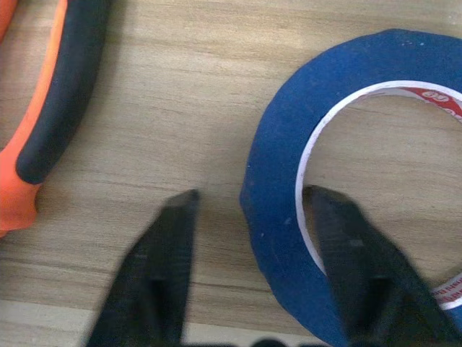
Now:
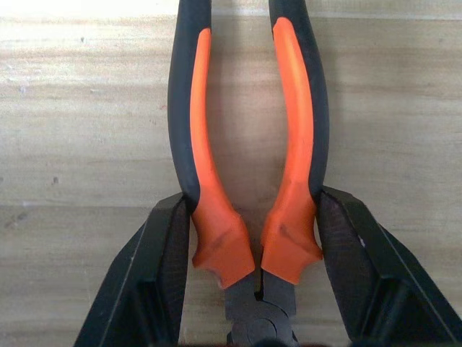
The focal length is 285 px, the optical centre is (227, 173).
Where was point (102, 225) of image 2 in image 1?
out of view
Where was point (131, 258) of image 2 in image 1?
on the gripper
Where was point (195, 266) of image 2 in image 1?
out of view
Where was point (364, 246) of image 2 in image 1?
on the gripper
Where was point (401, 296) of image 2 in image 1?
on the gripper
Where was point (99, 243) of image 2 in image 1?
out of view
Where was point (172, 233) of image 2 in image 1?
on the gripper
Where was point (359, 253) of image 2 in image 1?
on the gripper
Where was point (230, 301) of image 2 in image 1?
out of view
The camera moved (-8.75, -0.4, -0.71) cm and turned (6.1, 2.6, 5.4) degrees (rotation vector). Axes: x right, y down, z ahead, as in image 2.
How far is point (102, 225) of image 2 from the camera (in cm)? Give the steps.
Same point in image 1: out of view, so can't triangulate
Depth by eye ~ 10.7 cm
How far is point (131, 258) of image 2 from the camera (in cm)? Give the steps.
Same point in image 1: it moves with the camera, so can't triangulate
Depth by eye ~ 6.8 cm
